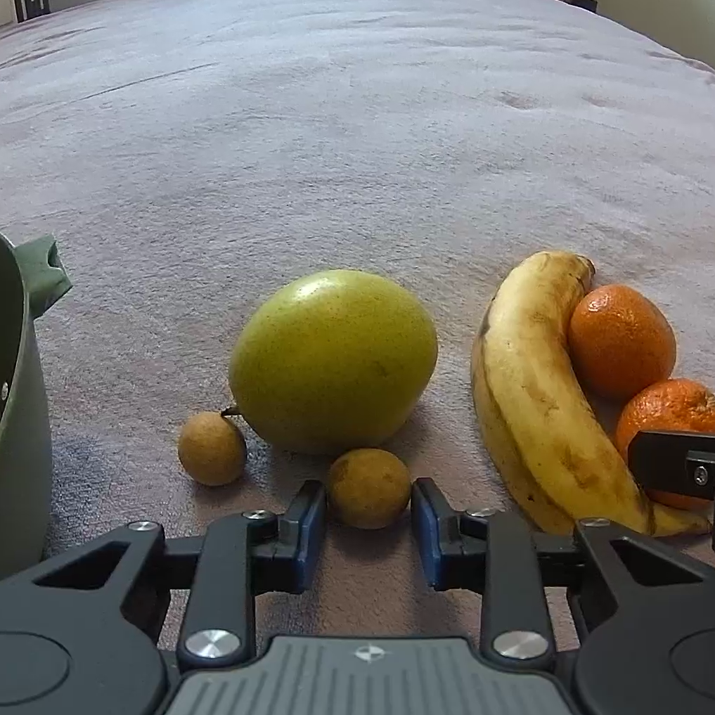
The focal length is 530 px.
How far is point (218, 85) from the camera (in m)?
0.440
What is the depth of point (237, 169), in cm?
31.8
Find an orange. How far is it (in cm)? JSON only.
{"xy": [621, 339], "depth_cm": 18.4}
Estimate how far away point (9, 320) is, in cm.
15.6
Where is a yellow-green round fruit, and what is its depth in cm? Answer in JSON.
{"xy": [332, 365], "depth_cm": 15.6}
